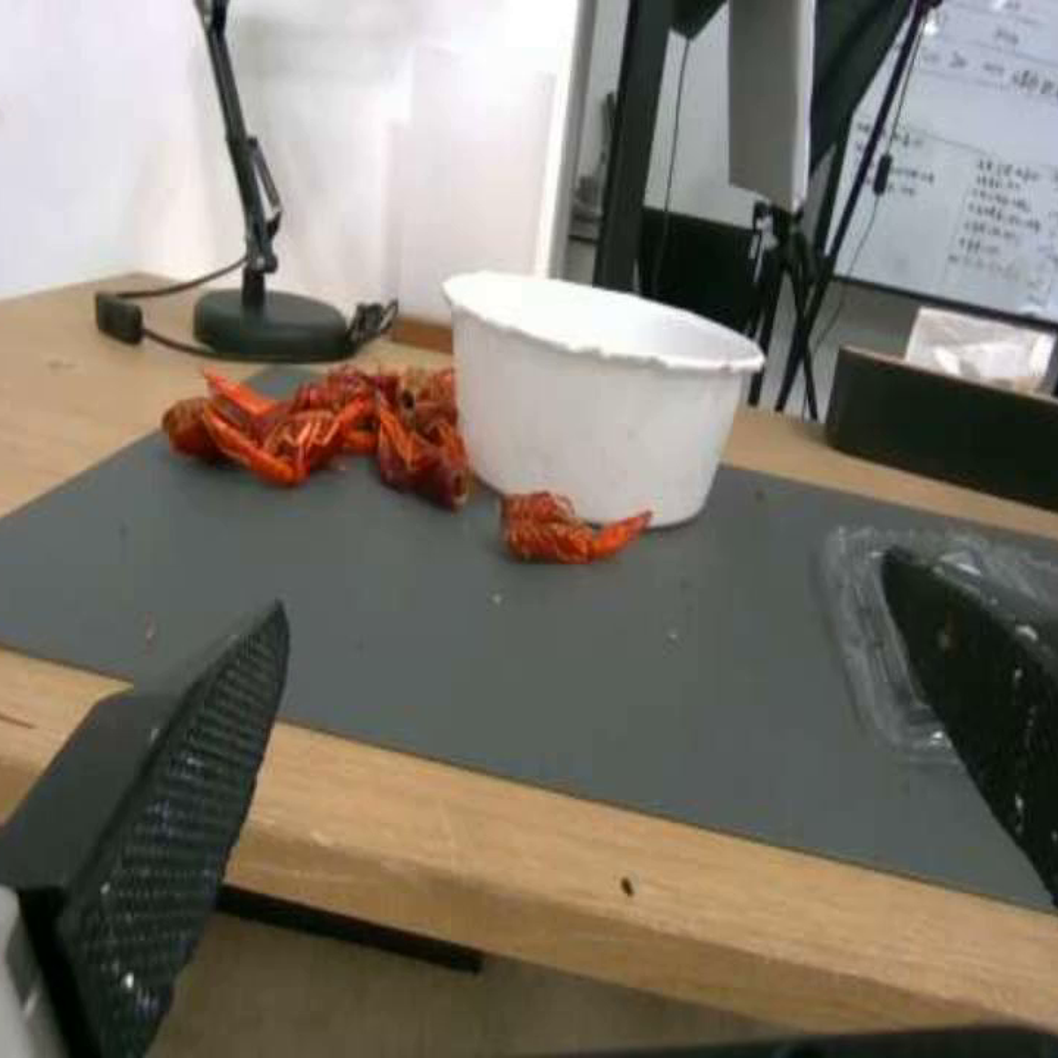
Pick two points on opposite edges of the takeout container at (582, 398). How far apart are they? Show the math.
Actual size ≈ 18.1 cm
Edge pixels: (455, 358), (724, 443)
Apparent size = √((724 − 455)² + (443 − 358)²) = 282 px
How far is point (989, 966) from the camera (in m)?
0.227
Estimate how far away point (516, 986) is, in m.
1.112
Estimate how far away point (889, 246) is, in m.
2.401
